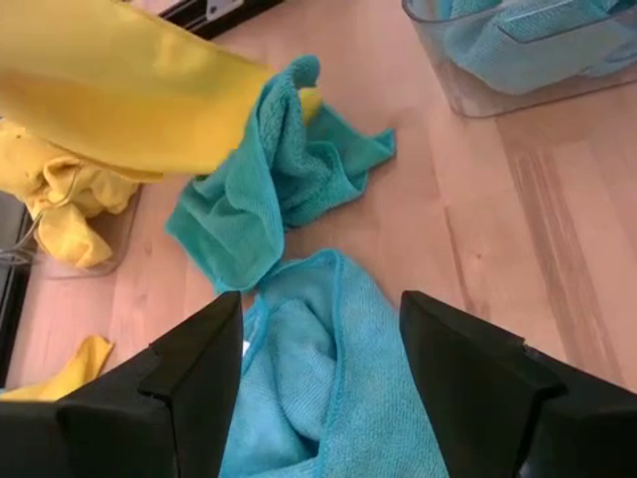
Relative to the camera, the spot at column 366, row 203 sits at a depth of 341 mm.
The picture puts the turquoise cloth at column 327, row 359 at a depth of 269 mm.
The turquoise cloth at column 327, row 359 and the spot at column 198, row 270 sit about 174 mm from each other.
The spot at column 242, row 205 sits 327 mm from the camera.
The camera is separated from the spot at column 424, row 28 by 264 mm.
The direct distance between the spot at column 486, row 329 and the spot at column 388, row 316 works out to 196 mm.
